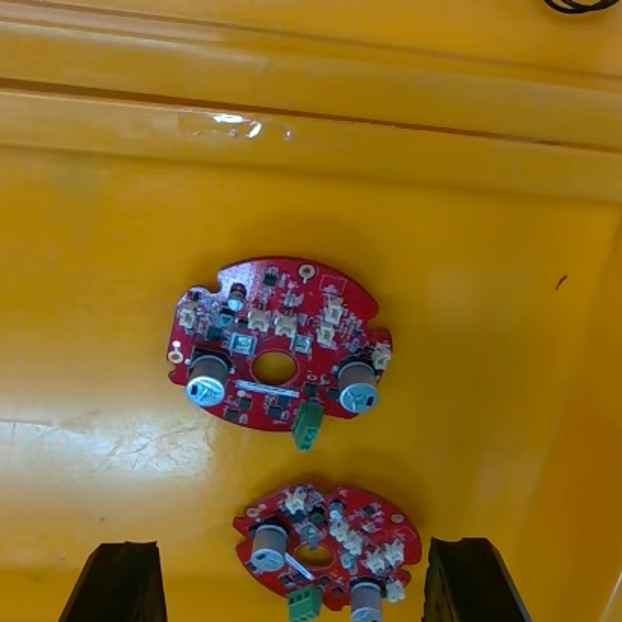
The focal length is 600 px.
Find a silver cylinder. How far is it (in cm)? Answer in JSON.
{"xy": [208, 379], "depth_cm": 23.8}
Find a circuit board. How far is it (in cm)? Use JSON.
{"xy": [321, 321], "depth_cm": 24.2}
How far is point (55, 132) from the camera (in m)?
0.16
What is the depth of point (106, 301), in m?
0.25
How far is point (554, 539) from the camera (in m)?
0.28
